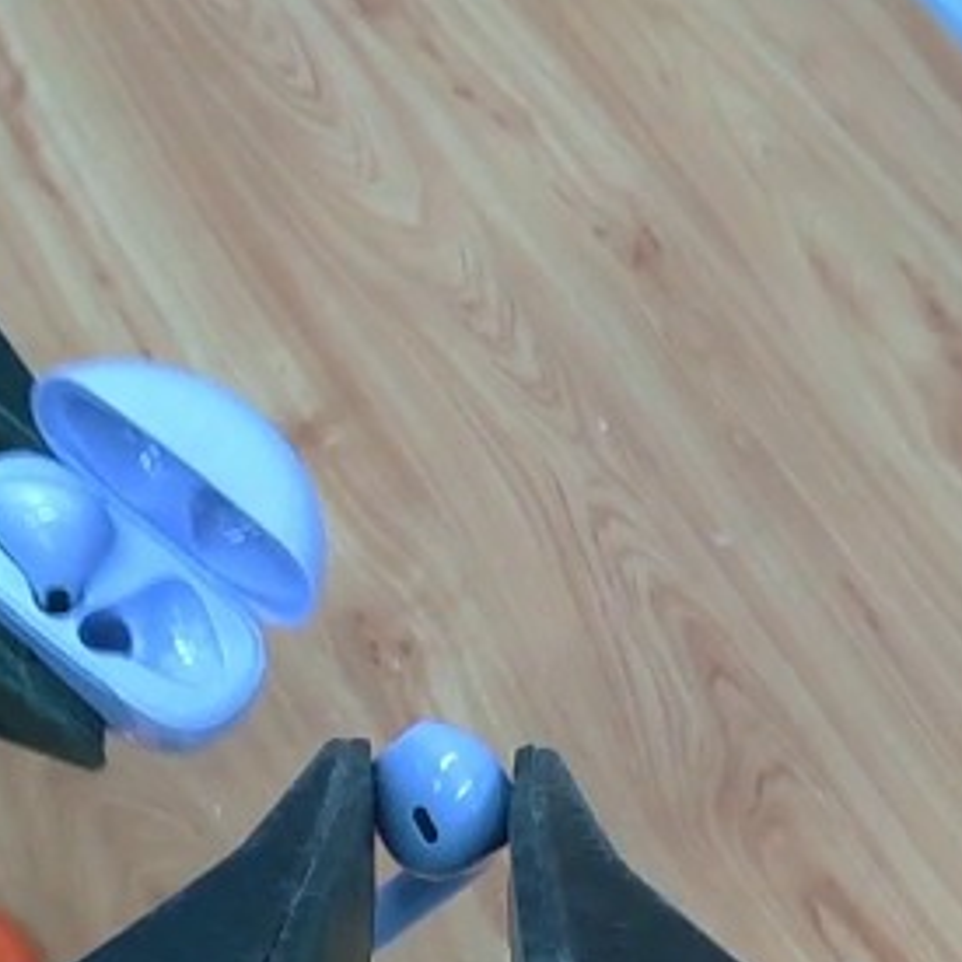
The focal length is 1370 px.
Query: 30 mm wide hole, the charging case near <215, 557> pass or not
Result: no
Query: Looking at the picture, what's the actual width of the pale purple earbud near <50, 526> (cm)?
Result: 1.4
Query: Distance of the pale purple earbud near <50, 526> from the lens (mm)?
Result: 181
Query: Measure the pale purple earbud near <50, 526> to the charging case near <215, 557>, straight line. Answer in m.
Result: 0.022
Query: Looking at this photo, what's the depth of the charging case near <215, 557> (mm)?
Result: 187
